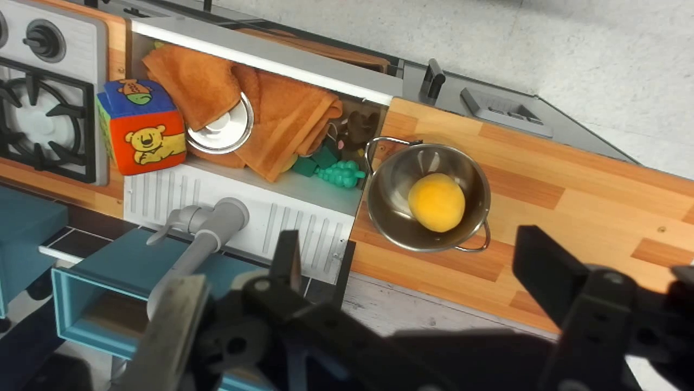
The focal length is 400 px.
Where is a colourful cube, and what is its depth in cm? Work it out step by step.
Pixel: (141, 121)
Opposite edges: (132, 79), (151, 171)
Apparent span = √((151 - 132)² + (171 - 79)²) = 94 px
Real span ≈ 11.4 cm
Distance = focal length × real span / apparent span = 400 × 11.4 / 94 = 48.5 cm
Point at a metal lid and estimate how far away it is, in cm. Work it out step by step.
Pixel: (220, 137)
Opposite edges: (197, 148), (253, 111)
Apparent span = √((253 - 197)² + (148 - 111)²) = 67 px
Real span ≈ 9.4 cm
Distance = focal length × real span / apparent span = 400 × 9.4 / 67 = 56.1 cm
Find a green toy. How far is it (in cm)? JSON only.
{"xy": [343, 174], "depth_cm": 61.7}
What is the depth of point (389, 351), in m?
0.08
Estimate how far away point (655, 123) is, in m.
0.99
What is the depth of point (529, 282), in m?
0.15
